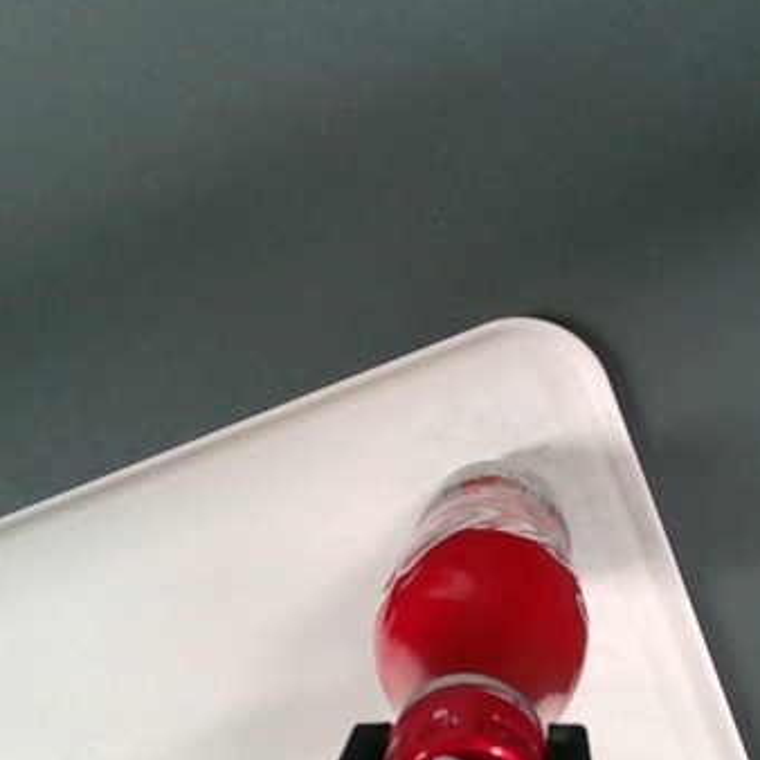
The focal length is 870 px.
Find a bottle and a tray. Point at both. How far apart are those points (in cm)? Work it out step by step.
Bottle: pixel (484, 610), depth ≈ 17.5 cm
Tray: pixel (124, 662), depth ≈ 34.4 cm
Gap across the image ≈ 15.6 cm
Depth gap = 34.4 - 17.5 = 16.9 cm
Total distance = sqrt(gap across the image^2 + depth gap^2) = sqrt(15.6^2 + 16.9^2) = 23.0 cm
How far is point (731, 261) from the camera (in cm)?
31.2
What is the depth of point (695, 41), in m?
0.30
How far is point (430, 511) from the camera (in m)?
0.26
